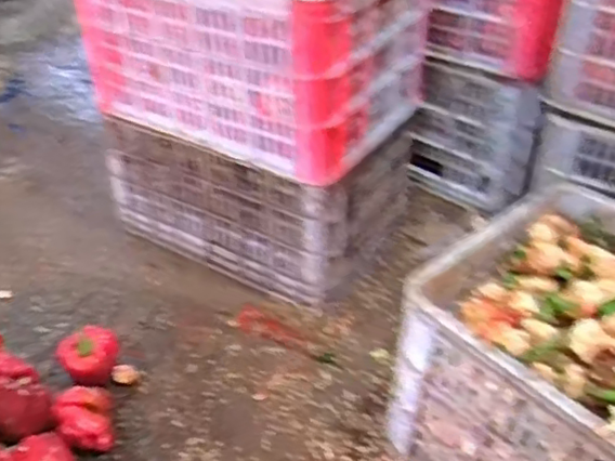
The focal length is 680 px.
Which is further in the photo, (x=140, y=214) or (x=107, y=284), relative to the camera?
(x=140, y=214)

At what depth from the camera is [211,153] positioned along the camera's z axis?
113.3 centimetres

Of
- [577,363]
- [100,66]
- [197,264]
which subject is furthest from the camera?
[197,264]

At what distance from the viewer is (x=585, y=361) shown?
0.767 meters

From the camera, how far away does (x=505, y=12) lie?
3.921 feet

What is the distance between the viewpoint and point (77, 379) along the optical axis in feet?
3.328

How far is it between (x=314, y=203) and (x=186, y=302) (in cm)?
32.0

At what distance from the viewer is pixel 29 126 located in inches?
69.00

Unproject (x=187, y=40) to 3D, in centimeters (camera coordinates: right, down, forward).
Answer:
(-17.9, -28.7, 99.3)

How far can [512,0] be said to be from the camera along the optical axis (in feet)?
3.830

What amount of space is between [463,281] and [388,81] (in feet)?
1.134

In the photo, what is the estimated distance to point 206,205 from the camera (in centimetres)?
122.5

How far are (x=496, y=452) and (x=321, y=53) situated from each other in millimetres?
526

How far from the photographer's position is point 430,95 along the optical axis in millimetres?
1338

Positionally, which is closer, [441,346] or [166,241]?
[441,346]

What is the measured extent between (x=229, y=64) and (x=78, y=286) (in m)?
0.503

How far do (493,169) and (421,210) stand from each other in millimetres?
164

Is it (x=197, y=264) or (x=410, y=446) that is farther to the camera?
(x=197, y=264)

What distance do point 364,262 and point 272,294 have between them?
0.183 meters

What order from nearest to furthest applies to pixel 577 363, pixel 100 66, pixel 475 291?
pixel 577 363
pixel 475 291
pixel 100 66

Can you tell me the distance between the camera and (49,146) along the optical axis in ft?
5.213

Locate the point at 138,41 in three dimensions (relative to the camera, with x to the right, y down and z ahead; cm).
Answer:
(-27.3, -30.6, 105.3)

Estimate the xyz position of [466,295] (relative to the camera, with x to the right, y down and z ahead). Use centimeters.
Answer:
(20.1, 8.4, 93.7)
